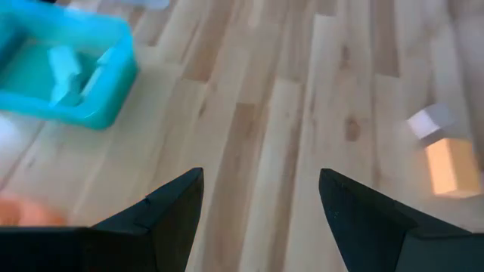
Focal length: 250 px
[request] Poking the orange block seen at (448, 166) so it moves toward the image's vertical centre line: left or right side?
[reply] Right
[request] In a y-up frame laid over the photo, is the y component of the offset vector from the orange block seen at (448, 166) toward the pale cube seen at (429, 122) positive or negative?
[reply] Positive
